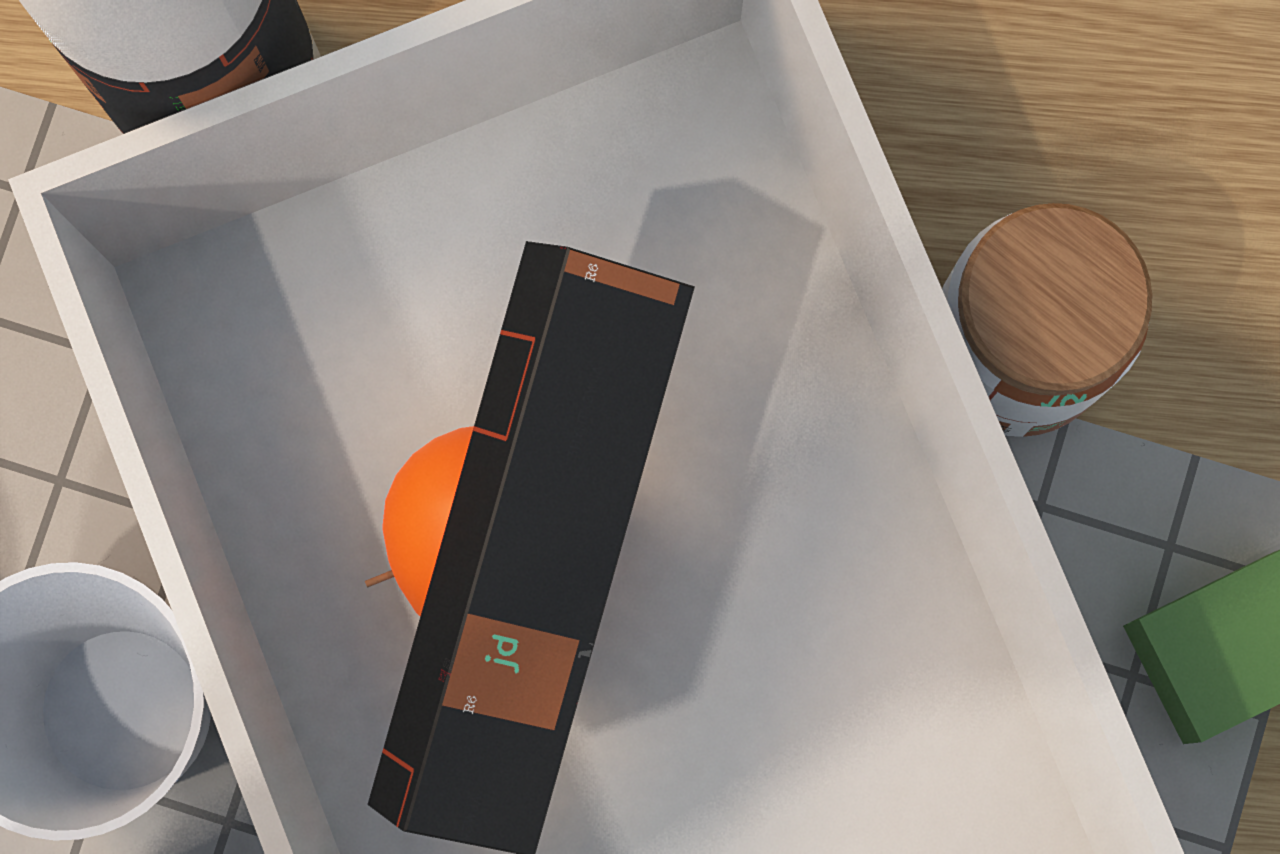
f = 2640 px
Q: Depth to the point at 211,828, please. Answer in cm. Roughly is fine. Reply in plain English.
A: It's about 93cm away.
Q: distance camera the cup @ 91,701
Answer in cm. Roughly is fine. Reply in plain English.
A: Roughly 93cm.
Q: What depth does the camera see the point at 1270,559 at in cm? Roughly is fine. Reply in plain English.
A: That's 91cm.
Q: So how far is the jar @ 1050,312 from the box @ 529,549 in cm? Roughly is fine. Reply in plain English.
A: They're about 19cm apart.
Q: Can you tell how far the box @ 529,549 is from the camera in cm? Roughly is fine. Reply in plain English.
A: Around 83cm.
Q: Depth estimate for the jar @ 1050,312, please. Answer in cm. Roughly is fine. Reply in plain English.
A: 85cm, roughly.
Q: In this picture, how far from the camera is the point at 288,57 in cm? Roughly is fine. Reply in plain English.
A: Maybe 87cm.
